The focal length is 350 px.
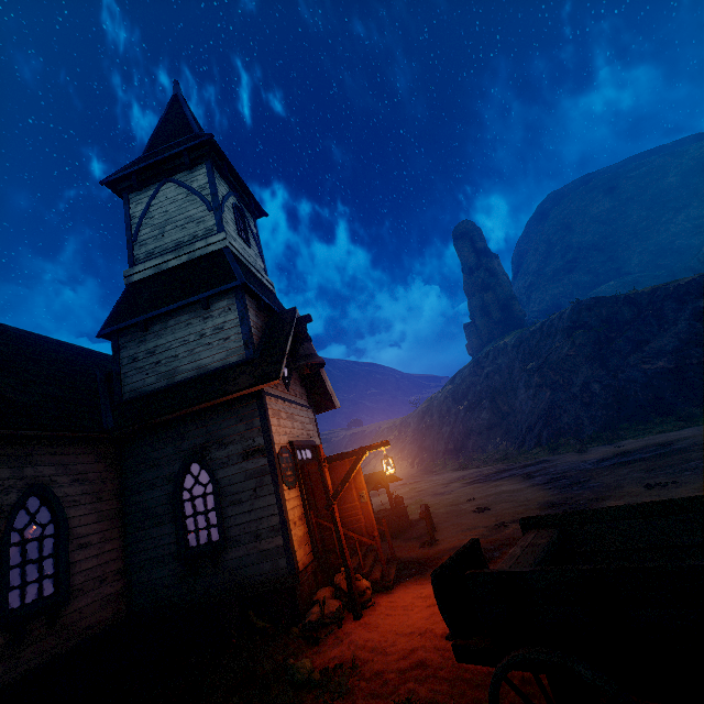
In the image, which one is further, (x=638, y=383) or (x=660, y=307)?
(x=660, y=307)

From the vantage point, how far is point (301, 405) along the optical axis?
1119cm

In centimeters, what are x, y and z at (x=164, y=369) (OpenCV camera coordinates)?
(-495, 45, 930)

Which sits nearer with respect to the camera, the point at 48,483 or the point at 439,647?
the point at 439,647

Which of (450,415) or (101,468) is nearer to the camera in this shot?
(101,468)

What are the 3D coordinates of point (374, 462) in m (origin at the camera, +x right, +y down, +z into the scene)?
(3.27, 16.02, 51.00)

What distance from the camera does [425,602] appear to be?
670cm

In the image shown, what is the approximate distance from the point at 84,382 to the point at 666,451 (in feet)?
70.0

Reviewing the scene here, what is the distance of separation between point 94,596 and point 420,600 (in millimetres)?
6640

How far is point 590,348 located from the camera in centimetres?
3186

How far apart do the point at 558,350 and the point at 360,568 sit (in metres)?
34.4

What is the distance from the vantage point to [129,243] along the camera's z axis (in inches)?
440

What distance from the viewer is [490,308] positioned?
211 ft

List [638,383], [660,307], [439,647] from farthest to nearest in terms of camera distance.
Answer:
[660,307] > [638,383] > [439,647]

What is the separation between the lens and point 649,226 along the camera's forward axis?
258 feet

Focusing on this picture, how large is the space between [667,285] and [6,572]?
1643 inches

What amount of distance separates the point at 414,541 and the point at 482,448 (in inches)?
1150

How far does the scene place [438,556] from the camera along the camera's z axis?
9.31 metres

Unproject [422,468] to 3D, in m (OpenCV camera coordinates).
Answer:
(8.52, 13.94, 42.28)

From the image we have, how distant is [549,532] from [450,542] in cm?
745

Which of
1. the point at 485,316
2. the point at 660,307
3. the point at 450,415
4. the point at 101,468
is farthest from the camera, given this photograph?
the point at 485,316

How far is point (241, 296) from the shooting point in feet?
30.6

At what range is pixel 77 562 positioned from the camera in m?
7.12
